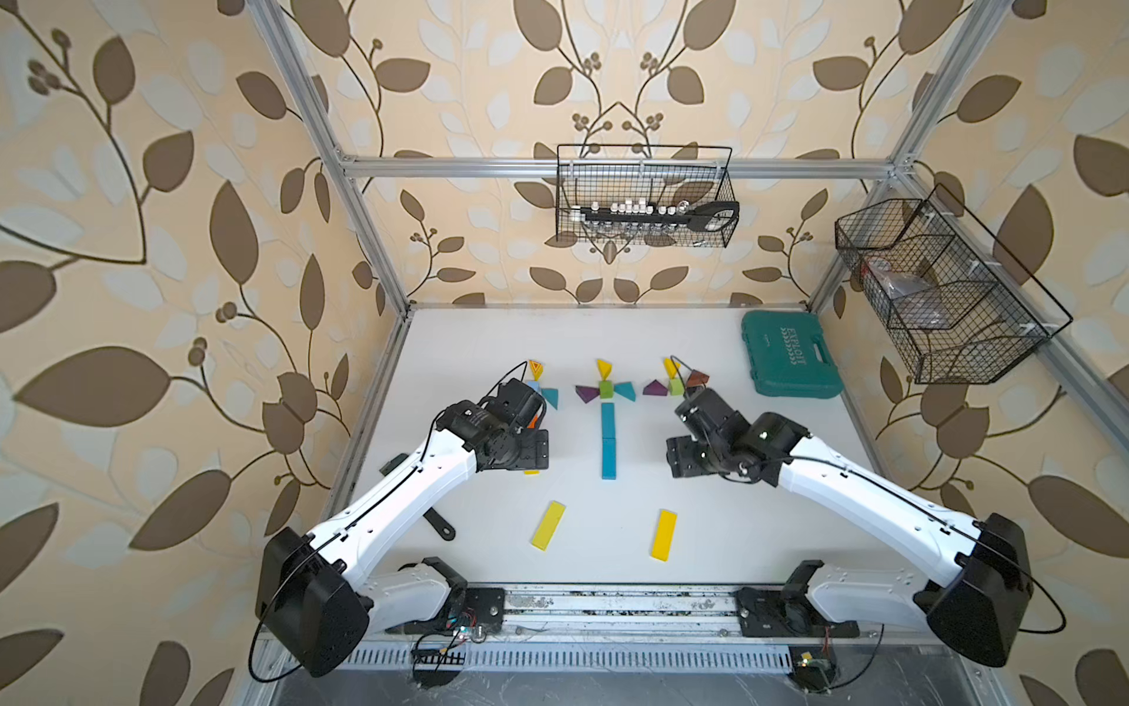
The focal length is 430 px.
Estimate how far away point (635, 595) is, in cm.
78.2
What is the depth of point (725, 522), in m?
0.862
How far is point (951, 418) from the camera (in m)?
0.815
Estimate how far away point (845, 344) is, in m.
1.164
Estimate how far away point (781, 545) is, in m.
0.805
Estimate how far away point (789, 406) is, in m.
1.020
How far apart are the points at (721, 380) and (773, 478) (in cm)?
53.8
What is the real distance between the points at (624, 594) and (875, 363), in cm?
77.6
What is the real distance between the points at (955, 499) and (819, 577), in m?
0.383
